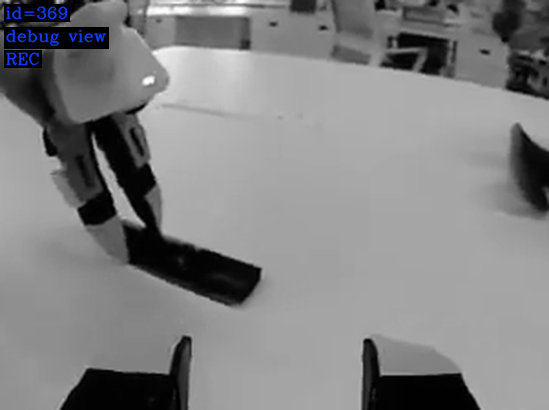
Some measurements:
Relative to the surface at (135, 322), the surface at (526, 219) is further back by 118 mm.
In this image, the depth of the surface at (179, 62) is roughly 1004 mm.
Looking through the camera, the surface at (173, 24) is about 2786 mm away.
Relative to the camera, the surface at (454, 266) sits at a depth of 321 mm.
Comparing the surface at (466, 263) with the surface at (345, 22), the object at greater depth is the surface at (345, 22).
